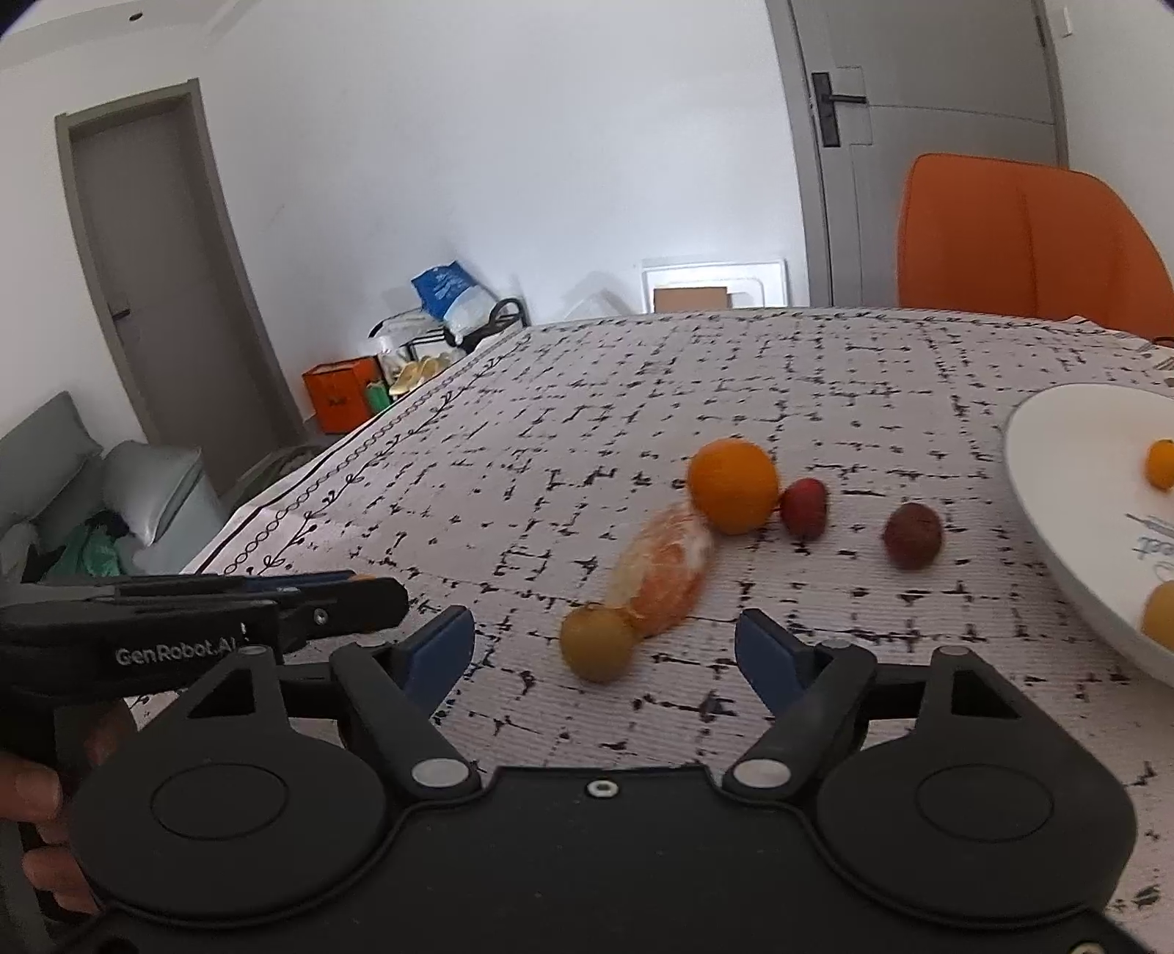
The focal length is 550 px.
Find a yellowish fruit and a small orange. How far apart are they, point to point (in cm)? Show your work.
Yellowish fruit: at (596, 637), depth: about 17.2 cm
Small orange: at (731, 475), depth: about 21.5 cm
Offset in the image plane: about 7.5 cm
Depth offset = 21.5 - 17.2 = 4.3 cm
Total distance = sqrt(offset in the image plane^2 + depth offset^2) = sqrt(7.5^2 + 4.3^2) = 8.6 cm
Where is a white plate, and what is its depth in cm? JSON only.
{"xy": [1073, 442], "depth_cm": 19.4}
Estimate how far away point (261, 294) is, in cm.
220.2
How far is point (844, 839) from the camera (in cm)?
4.3
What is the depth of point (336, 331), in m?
2.330
